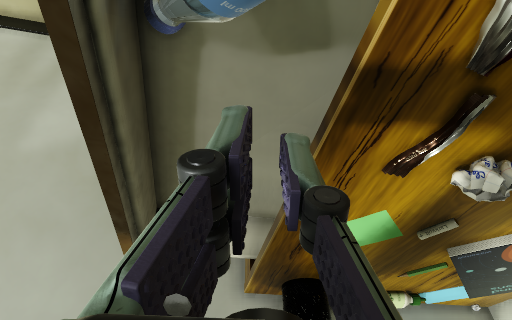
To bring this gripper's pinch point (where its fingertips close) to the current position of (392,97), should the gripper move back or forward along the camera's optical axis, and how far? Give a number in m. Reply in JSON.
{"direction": "forward", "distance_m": 0.079}

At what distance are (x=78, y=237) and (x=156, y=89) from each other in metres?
0.367

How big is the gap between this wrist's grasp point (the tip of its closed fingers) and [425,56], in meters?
0.133

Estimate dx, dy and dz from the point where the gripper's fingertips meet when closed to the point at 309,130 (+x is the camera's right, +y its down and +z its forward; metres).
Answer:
(0.064, -0.041, 0.257)

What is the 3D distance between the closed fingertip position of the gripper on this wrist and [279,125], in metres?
0.255

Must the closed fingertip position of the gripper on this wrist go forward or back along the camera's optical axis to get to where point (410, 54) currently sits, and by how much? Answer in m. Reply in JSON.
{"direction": "forward", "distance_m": 0.054}

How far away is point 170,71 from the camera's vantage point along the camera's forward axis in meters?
0.323

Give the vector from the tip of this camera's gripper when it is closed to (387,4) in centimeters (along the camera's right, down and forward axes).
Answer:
(6.9, -9.0, 3.6)

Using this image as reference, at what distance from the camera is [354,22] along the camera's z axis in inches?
11.15

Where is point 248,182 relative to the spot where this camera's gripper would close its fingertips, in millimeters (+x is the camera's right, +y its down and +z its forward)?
(-8, 7, 0)

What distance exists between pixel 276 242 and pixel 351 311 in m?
0.323

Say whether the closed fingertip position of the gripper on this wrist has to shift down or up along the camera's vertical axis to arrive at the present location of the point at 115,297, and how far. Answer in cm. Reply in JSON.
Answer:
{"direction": "down", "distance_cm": 2.2}

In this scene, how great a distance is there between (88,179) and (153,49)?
0.432m

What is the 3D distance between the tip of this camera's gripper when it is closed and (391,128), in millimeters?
145

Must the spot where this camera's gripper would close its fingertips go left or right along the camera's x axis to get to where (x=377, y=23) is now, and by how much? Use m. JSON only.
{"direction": "right", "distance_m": 0.067}

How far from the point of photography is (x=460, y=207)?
12.69 inches

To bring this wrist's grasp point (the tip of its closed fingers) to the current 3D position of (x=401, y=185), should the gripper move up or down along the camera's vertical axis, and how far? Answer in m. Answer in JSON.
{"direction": "down", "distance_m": 0.021}

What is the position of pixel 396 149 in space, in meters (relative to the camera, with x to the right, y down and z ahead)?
(0.117, -0.009, 0.252)

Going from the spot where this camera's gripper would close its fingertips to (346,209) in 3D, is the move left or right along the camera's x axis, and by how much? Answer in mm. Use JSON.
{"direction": "right", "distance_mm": 24}

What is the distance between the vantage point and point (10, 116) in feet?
2.270
